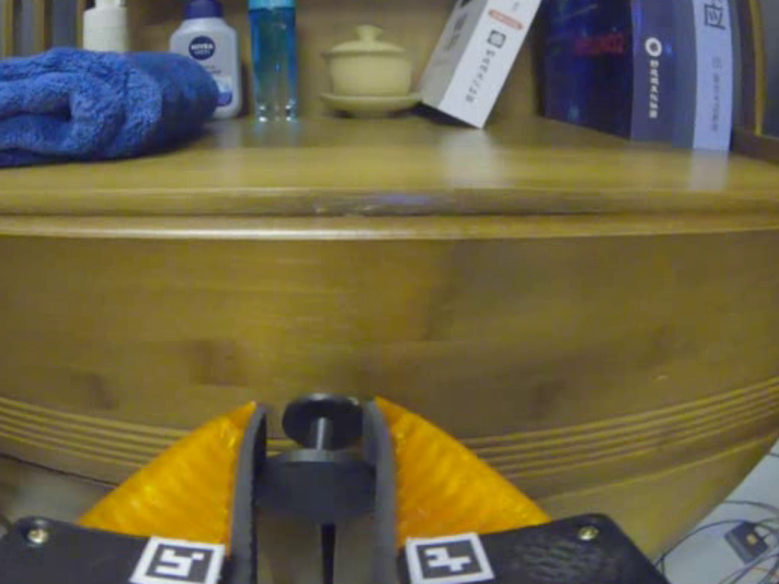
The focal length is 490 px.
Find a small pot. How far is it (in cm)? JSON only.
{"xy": [366, 62], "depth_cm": 35.0}
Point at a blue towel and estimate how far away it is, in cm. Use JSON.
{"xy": [64, 104], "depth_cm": 19.6}
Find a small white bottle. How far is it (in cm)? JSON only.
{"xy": [206, 36], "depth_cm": 38.3}
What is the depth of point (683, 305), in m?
0.127
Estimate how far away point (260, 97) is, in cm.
39.5
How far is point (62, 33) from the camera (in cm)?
39.5
